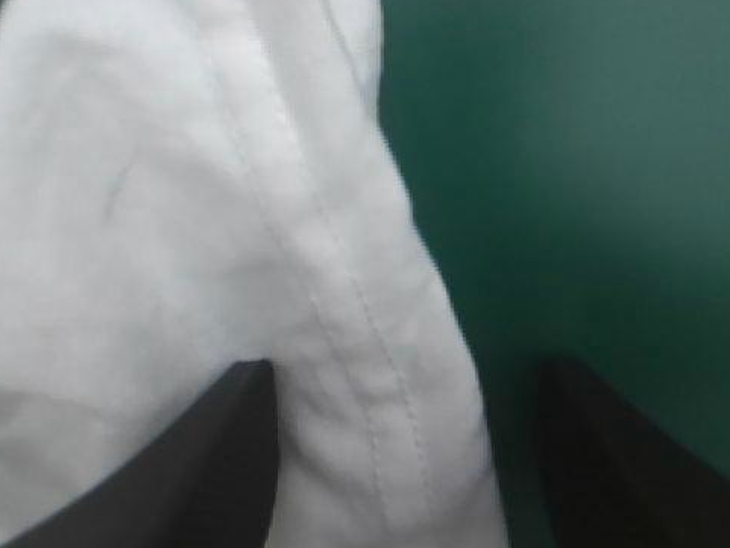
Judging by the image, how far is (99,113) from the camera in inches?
4.52

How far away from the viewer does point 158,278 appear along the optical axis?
0.12 metres

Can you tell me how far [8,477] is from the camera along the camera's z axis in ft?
0.44

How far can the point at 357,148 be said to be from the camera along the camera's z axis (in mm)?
106

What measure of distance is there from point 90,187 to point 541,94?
7.2 cm

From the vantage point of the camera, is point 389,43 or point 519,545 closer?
point 389,43

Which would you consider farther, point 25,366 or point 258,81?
point 25,366

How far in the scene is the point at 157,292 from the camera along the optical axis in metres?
0.12

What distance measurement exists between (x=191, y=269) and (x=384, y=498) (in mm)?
47

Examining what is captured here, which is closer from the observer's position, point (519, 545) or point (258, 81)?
point (258, 81)

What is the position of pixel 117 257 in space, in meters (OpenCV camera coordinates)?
(-0.040, -0.003, 0.123)

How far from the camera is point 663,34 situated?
10.7 centimetres

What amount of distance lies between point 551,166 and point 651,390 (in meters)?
0.04

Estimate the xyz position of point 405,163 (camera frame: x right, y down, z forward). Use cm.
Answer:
(0.6, -1.8, 11.8)

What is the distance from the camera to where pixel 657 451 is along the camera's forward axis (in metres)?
0.09

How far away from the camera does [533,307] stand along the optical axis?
0.12 metres

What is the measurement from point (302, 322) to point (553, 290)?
0.04 m

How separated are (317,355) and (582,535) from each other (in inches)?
1.76

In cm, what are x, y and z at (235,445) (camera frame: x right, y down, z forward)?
(-1.7, 2.2, 10.0)

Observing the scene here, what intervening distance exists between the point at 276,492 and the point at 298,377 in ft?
0.07

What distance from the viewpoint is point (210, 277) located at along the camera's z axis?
0.395ft
